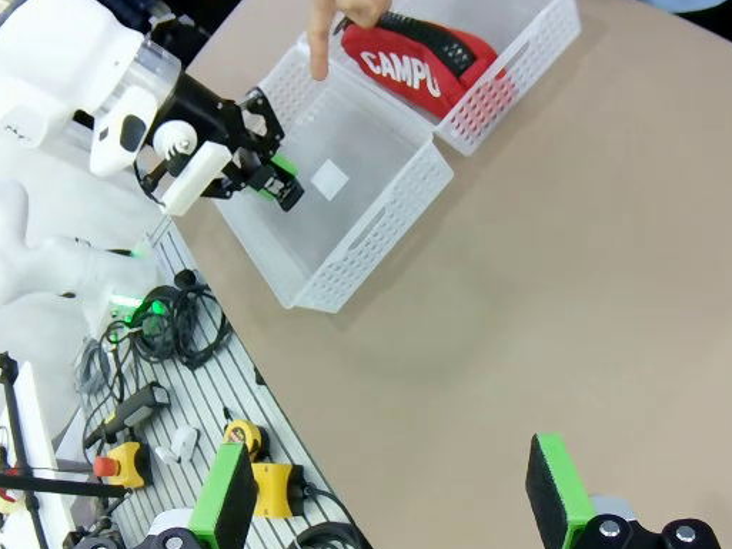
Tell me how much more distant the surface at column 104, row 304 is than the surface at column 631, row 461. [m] about 0.573 m
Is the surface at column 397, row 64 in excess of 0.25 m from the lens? yep
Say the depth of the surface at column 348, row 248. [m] about 0.485 m
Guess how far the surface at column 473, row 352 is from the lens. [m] about 0.448 m
